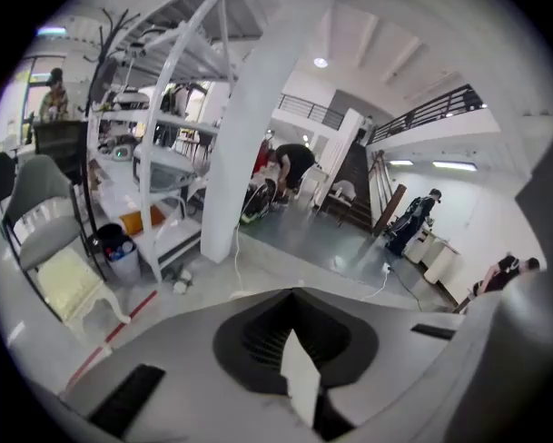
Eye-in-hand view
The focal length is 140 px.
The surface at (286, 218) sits 170 cm from the camera.
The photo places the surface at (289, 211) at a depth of 197 cm.
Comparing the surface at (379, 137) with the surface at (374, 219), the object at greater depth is the surface at (379, 137).
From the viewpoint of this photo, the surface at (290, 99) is 454 cm away.
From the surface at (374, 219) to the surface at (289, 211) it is 221 cm.
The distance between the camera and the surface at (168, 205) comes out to 118 cm.
